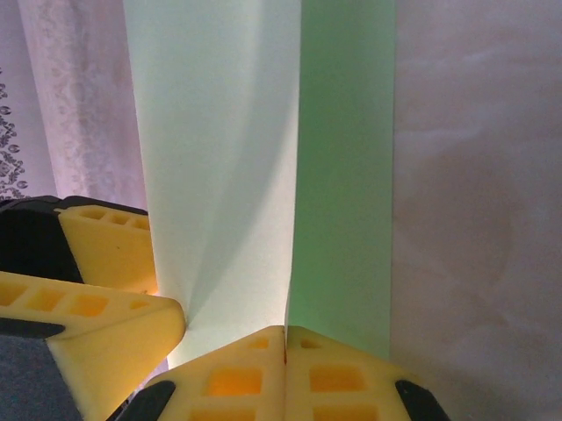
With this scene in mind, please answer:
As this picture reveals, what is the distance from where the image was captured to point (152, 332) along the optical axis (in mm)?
111

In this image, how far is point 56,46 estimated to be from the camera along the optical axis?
33.2 centimetres

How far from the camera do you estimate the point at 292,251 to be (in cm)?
9.5

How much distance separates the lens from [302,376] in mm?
66

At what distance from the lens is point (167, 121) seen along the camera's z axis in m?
0.111

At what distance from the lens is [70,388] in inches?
3.72

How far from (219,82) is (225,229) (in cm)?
4.2

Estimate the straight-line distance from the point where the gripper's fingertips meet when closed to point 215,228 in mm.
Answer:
40

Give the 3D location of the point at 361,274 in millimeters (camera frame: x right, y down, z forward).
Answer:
(20, 15, 85)

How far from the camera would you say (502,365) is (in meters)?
0.065

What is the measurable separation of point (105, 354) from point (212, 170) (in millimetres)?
62

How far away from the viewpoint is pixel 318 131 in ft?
0.275

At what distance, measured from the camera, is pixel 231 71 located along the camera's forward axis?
94 mm

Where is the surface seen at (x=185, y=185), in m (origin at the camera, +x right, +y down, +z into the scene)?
(-0.031, -0.009, 0.111)

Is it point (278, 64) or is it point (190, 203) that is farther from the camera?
point (190, 203)

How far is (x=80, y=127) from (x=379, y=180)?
0.324 m

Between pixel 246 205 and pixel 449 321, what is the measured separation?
0.192 feet

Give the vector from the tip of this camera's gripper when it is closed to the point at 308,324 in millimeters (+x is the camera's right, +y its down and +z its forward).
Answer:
(7, -4, 5)

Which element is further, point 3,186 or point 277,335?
point 3,186

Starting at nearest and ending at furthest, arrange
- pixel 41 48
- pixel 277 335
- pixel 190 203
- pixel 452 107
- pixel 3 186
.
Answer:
1. pixel 452 107
2. pixel 277 335
3. pixel 190 203
4. pixel 41 48
5. pixel 3 186

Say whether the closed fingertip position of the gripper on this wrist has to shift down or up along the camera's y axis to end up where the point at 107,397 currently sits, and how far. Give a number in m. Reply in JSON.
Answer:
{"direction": "down", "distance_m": 0.019}

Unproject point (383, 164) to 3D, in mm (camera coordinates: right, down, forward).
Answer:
(22, -11, 76)

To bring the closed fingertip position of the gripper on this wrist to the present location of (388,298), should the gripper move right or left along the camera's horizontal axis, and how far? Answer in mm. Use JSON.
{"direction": "right", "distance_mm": 25}

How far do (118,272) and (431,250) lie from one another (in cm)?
14.0

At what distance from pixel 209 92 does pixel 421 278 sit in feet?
0.246

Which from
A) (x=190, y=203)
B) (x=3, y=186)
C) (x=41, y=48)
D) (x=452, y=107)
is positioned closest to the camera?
(x=452, y=107)

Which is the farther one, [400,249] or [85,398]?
[85,398]
